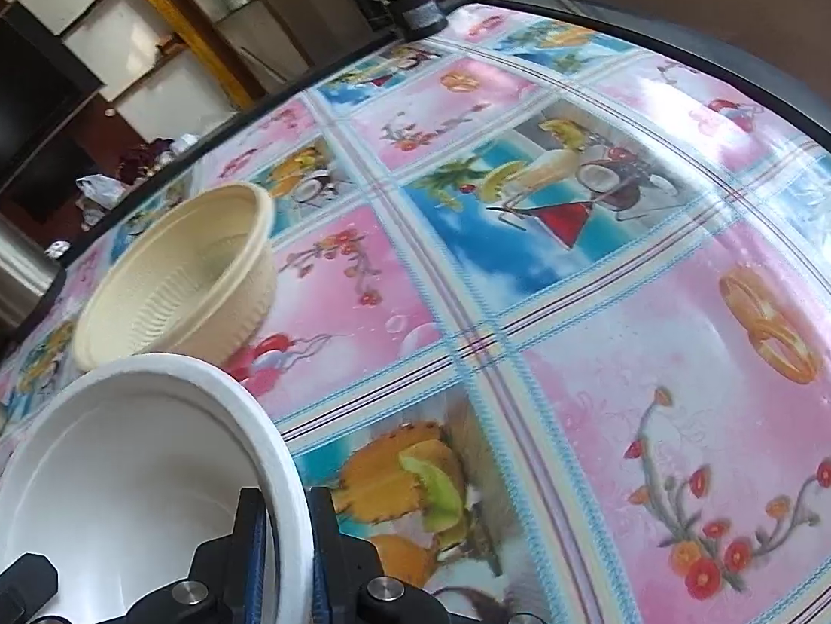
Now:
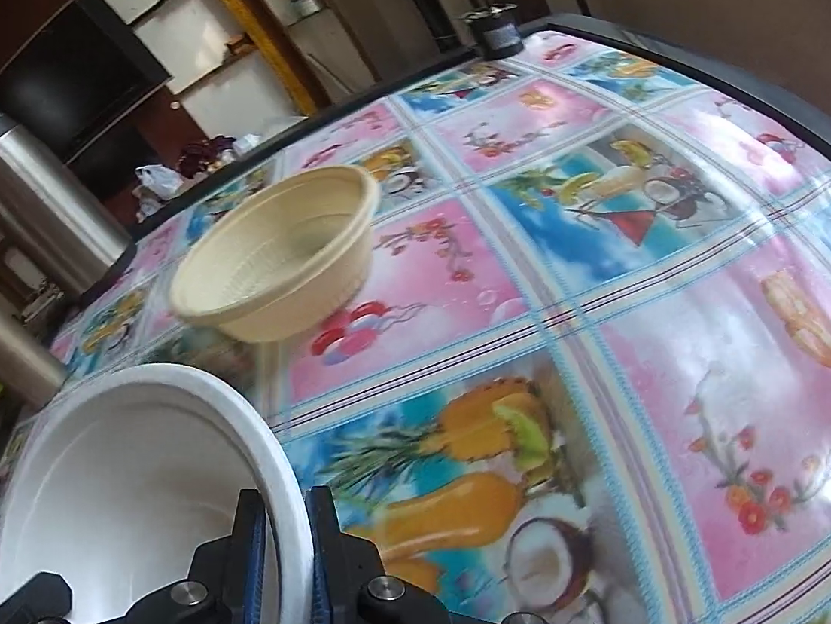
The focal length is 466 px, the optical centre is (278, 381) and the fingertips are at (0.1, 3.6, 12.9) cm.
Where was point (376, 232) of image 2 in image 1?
[282, 252]
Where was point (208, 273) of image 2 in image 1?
[113, 314]
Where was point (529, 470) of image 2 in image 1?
[440, 532]
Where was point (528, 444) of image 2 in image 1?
[439, 501]
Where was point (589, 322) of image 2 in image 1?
[511, 348]
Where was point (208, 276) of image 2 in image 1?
[113, 318]
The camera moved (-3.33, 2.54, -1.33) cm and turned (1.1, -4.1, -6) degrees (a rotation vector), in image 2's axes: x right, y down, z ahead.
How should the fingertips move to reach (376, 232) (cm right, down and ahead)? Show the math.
In image 1: (282, 252)
Lens distortion: too large to triangulate
Estimated depth ≈ 29.4 cm
Right of the camera ≈ 6.5 cm
Down from the camera ≈ -9.9 cm
From the fingertips = (right, down, depth) − fingertips = (6.5, -9.9, 29.4) − (0.1, 3.6, 12.9) = (6.4, -13.5, 16.5) cm
Between the fingers? no
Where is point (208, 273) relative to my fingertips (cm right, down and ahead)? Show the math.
In image 1: (113, 314)
Lens distortion: too large to triangulate
Estimated depth ≈ 31.4 cm
Right of the camera ≈ -4.8 cm
Down from the camera ≈ -7.5 cm
From the fingertips = (right, down, depth) − fingertips = (-4.8, -7.5, 31.4) − (0.1, 3.6, 12.9) = (-4.9, -11.1, 18.5) cm
Between the fingers? no
